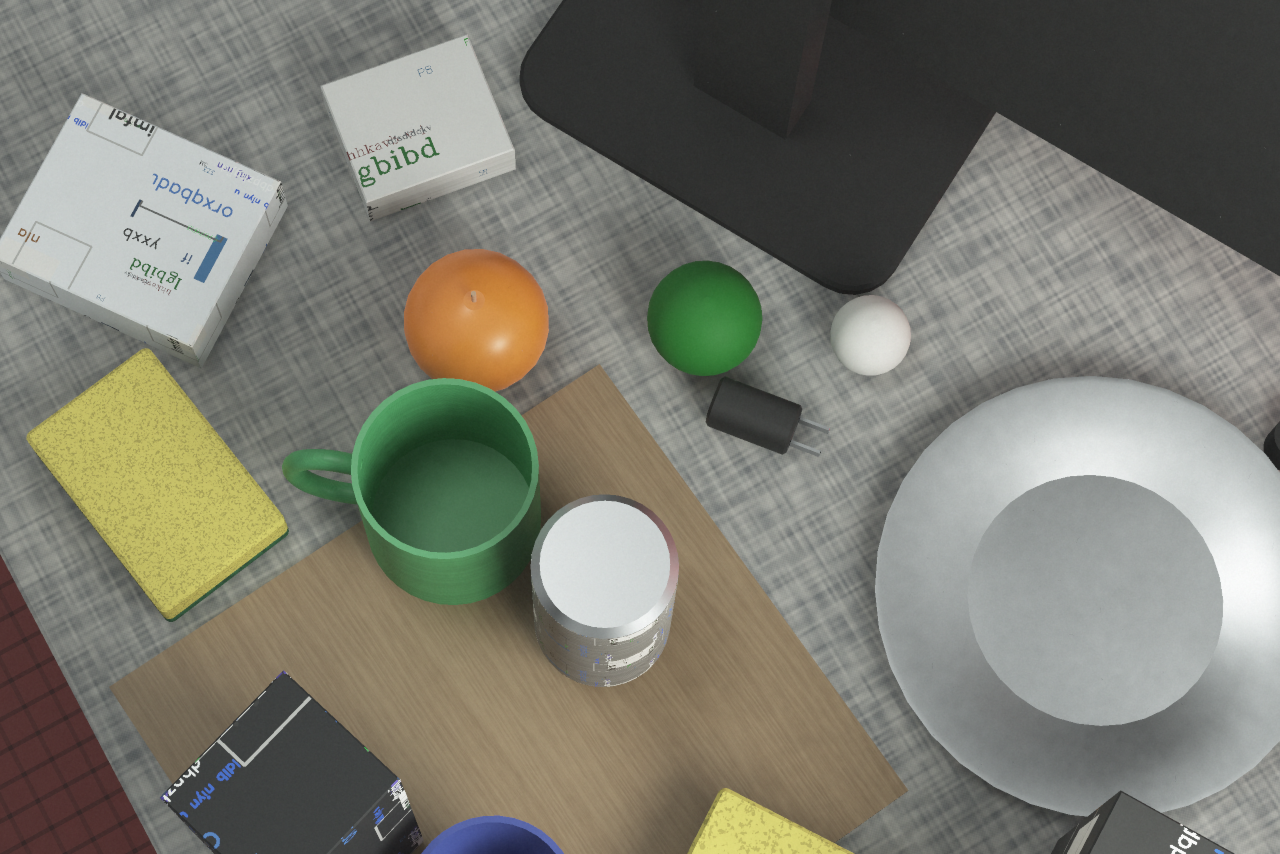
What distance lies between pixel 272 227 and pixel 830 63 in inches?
11.69

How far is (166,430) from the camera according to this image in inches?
52.77

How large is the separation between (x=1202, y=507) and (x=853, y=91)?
0.903ft

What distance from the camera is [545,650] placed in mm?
1318

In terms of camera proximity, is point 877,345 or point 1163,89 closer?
point 1163,89

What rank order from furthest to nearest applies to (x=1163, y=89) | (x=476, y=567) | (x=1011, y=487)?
(x=1011, y=487) > (x=476, y=567) > (x=1163, y=89)

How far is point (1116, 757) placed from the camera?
1.322 m

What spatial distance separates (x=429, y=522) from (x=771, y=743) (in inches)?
7.80

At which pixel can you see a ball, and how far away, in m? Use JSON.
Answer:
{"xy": [704, 318], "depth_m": 1.331}

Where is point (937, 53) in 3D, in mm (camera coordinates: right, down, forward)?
(138, -174, 1285)

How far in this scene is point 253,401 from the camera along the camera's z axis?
137.2 centimetres

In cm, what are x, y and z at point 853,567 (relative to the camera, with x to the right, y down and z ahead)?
(10.5, 6.9, 135.6)

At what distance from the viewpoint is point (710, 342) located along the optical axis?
1334 millimetres

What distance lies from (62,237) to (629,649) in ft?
1.163

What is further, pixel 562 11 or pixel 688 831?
pixel 562 11

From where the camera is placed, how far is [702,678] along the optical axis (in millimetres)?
1337

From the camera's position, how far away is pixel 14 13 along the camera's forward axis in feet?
4.682

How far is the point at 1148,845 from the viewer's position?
1162 mm

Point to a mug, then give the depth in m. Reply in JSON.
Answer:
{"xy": [438, 489], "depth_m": 1.356}
